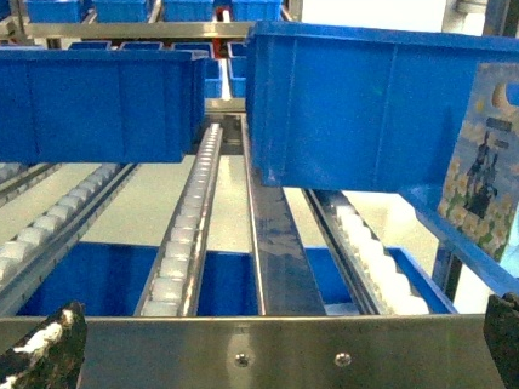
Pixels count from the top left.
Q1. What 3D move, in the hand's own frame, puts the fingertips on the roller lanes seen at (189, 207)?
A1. The TCP reaches the roller lanes seen at (189, 207) after a tool-frame translation of 0.077 meters left, 0.209 meters down and 0.389 meters forward.

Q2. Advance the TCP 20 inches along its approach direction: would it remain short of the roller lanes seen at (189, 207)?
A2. no

